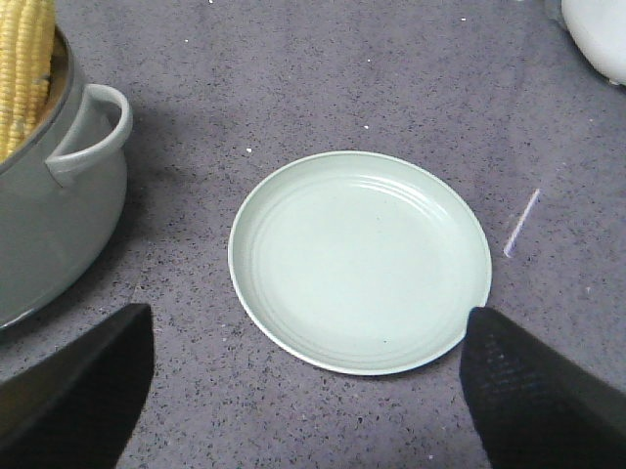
Query: To shove the pot located at <64, 180> toward the middle of the image, which side of it do you press on, left or right?
Result: left
Query: Sliding the pot located at <64, 180> straight sideways out of the frame, which way is the longer trip, right or left?
Result: right
Query: If this photo were rotated a quarter turn clockwise, which part would the corn end up in, bottom or top?
Result: top
Query: Would cropping away the left half of this picture keep the corn in view?
Result: no
